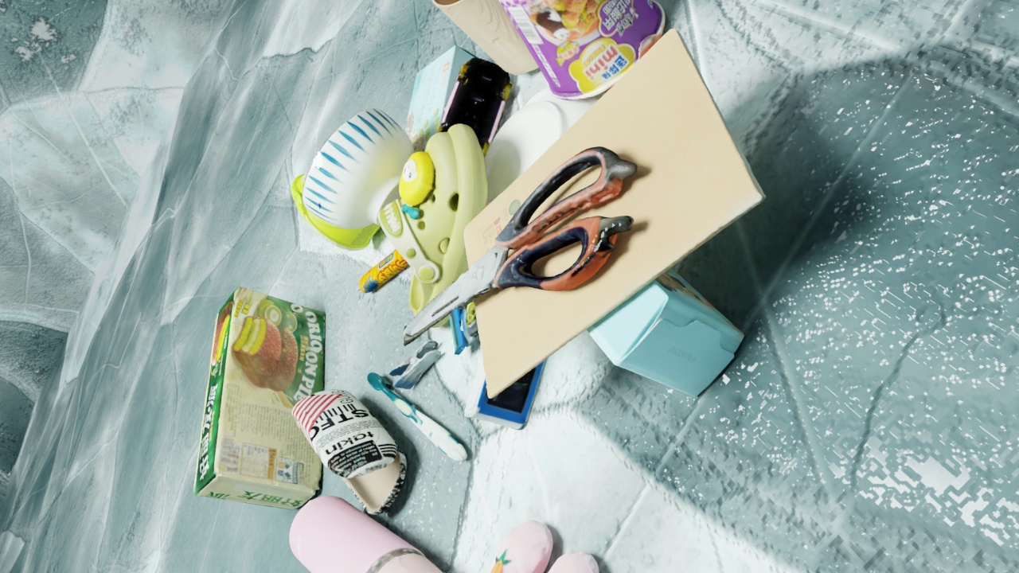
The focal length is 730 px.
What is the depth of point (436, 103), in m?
0.729
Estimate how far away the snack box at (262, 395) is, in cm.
81.9
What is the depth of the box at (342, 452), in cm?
69.0
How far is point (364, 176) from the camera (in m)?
0.647
